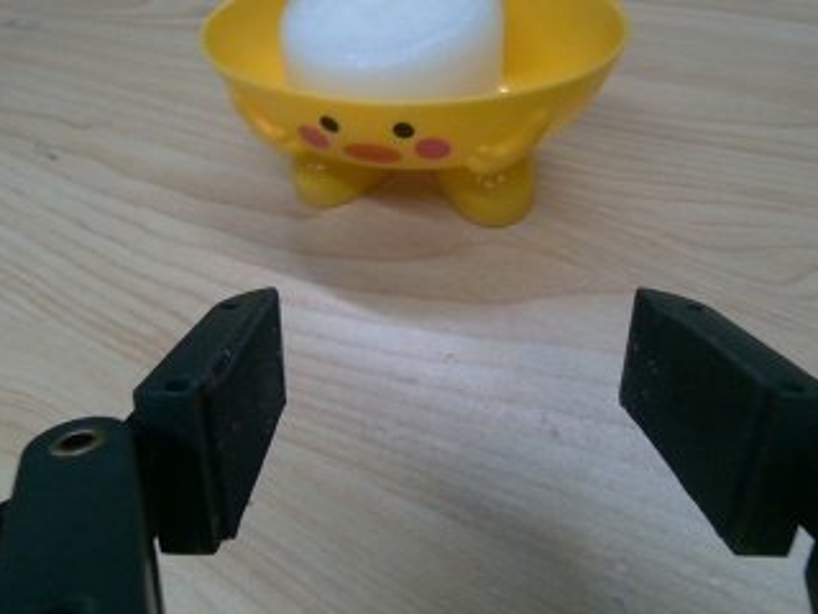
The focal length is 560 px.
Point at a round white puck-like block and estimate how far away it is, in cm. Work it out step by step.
Location: (377, 49)
Edges: (282, 49), (502, 49)
Span in pixels = 502 − 282 = 220 px
Real span ≈ 6.1 cm
Depth = focal length × real span ÷ span in pixels = 560 × 6.1 ÷ 220 = 15.5 cm
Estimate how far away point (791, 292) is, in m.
0.160
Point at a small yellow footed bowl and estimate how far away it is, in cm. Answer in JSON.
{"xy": [351, 139], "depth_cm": 15.4}
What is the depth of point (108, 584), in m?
0.048
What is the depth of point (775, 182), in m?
0.182
